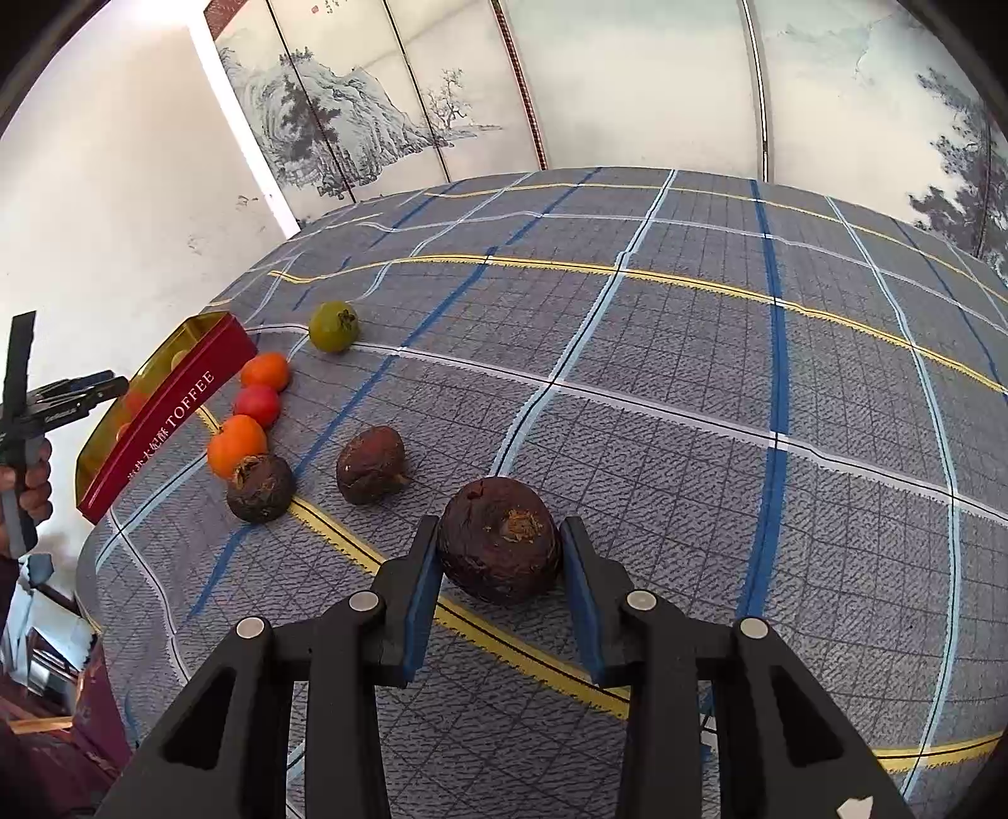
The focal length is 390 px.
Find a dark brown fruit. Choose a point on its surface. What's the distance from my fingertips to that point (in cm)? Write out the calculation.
Where the fingertips would meet: at (505, 535), depth ≈ 12.9 cm
Dark brown fruit: at (499, 537), depth ≈ 10.2 cm
Forward = object depth - fingertip depth = 10.2 - 12.9 = -2.7 cm
Right of the fingertips ≈ -0.2 cm
Down from the fingertips ≈ -0.7 cm
Distance = √(forward² + right² + down²) = √((-2.7)² + (-0.2)² + (-0.7)²) = 2.8 cm
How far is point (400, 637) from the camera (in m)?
0.07
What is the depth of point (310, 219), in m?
1.50
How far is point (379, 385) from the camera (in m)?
0.21
